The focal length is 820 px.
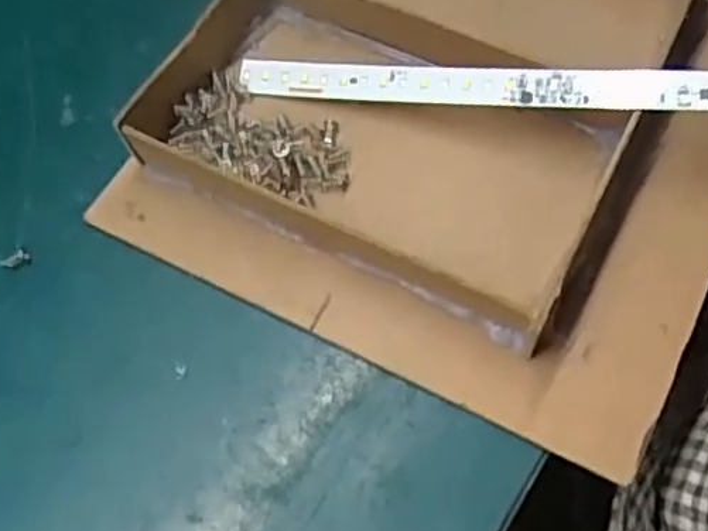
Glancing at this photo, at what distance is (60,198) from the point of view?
0.40 metres

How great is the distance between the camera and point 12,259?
0.38 m

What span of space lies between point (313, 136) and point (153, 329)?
0.366ft

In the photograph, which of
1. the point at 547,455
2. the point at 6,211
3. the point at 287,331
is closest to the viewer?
the point at 547,455

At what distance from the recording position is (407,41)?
391mm

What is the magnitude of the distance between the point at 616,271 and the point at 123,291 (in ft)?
0.70

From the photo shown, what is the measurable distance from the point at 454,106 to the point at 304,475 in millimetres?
170

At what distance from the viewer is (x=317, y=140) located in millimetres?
388

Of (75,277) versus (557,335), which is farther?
(75,277)

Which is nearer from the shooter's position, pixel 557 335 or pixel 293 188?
pixel 557 335

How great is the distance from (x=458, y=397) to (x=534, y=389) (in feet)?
0.10

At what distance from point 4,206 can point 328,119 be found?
0.507 feet

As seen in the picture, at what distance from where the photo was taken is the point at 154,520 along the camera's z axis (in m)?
0.33

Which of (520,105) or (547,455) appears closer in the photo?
(547,455)

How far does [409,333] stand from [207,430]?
88 mm

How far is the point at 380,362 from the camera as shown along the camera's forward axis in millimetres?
340

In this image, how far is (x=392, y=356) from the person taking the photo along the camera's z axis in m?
0.34

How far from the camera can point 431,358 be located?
1.108ft

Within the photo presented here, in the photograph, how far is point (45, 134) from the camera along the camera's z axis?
0.41 m

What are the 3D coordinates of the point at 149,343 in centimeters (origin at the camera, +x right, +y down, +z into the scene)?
(-8.5, 3.2, 35.9)

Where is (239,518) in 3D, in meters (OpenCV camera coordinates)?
(-0.042, 0.094, 0.324)

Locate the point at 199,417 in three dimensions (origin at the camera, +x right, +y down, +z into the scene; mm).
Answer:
(-60, 59, 341)

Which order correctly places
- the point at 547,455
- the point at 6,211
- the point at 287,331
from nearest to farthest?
the point at 547,455, the point at 287,331, the point at 6,211
